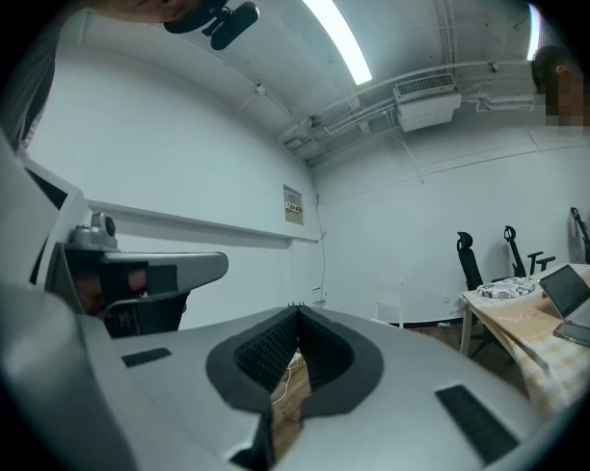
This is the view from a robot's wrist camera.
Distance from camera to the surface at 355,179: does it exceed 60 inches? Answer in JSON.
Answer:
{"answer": true}
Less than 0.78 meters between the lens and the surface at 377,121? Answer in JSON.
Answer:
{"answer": false}
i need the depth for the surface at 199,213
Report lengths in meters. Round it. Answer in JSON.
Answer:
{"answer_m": 1.00}
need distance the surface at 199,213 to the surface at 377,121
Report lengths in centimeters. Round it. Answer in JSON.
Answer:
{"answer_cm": 281}
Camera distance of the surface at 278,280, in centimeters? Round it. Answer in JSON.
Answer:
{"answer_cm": 169}
